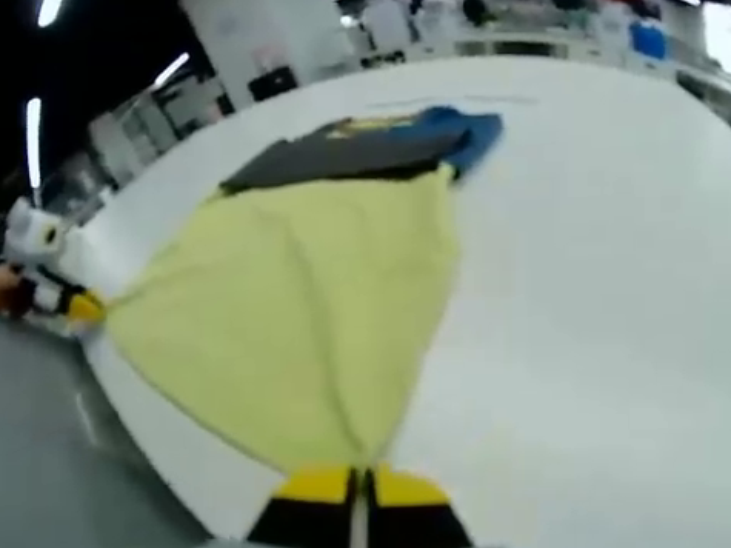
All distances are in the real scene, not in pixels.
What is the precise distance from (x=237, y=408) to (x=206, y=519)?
0.207 feet

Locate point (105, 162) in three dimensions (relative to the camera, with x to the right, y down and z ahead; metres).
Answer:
(-4.516, -2.176, 4.090)

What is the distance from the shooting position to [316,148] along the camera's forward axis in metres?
0.401

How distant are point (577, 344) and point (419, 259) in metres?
0.102

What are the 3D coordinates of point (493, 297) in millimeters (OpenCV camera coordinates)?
(66, 11, 158)

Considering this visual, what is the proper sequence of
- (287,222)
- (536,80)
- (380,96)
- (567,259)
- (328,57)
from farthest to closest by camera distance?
(328,57) > (380,96) > (536,80) > (287,222) > (567,259)

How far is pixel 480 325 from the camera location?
147mm

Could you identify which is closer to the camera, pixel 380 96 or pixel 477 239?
pixel 477 239

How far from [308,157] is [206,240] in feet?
0.522

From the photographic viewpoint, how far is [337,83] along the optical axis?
99.2 cm

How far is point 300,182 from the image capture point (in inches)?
13.15

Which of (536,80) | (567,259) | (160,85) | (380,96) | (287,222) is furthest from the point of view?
(160,85)

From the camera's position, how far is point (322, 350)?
0.163 meters

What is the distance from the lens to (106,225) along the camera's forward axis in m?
0.746

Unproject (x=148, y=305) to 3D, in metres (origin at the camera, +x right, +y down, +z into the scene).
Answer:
(-0.215, 0.025, 0.267)

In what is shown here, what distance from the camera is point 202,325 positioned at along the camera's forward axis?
212 millimetres

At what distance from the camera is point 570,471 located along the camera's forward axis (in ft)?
0.281

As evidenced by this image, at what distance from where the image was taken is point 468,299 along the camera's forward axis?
161 millimetres

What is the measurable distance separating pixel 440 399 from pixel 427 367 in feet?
0.058

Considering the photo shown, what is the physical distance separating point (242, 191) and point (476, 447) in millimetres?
385

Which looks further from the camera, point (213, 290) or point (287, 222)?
point (287, 222)

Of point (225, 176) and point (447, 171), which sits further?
point (225, 176)

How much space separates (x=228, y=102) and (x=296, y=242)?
371.9cm
